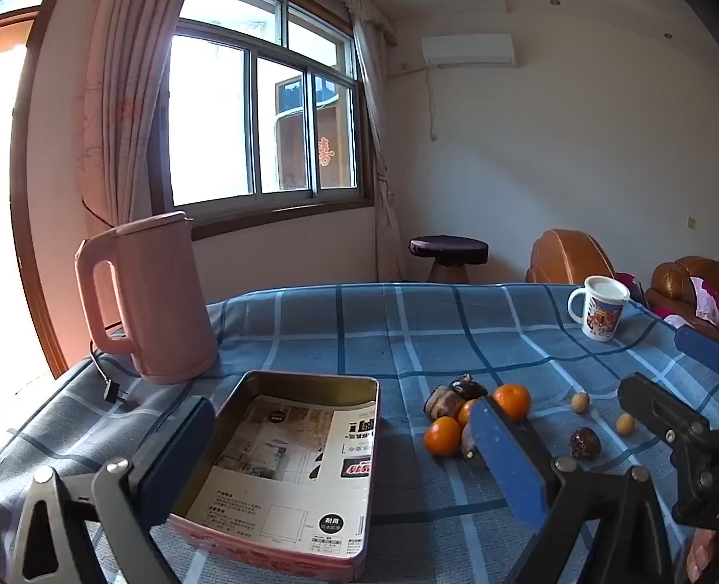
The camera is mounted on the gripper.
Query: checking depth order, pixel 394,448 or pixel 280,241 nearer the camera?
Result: pixel 394,448
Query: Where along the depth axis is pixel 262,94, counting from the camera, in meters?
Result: approximately 1.42 meters
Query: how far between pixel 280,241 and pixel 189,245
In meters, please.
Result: approximately 1.23 meters
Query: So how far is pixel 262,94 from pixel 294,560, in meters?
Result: approximately 1.88 meters
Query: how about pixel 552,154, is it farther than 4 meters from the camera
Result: no
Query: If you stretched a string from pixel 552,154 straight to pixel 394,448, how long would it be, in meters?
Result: approximately 2.63 meters
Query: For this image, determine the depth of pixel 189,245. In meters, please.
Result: approximately 0.39 meters
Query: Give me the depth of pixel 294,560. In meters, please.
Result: approximately 0.13 meters
